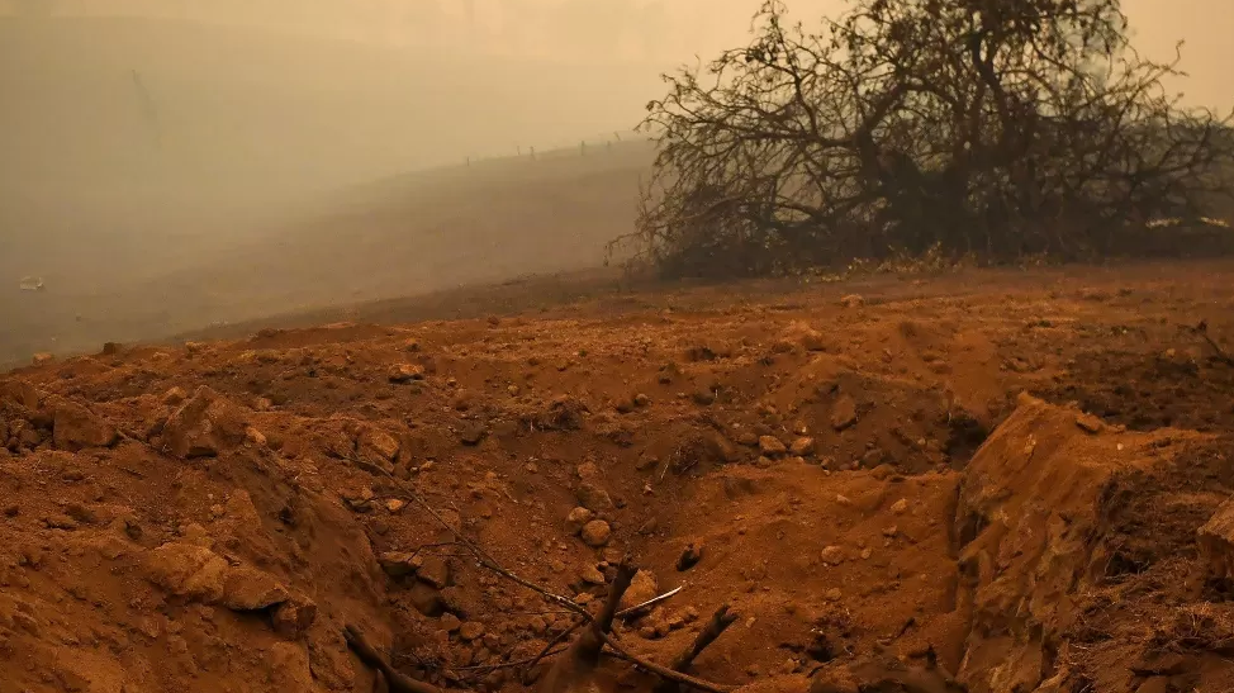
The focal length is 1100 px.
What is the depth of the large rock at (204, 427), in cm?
446.7
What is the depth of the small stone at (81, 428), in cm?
420.7
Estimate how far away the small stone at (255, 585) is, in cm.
386.1
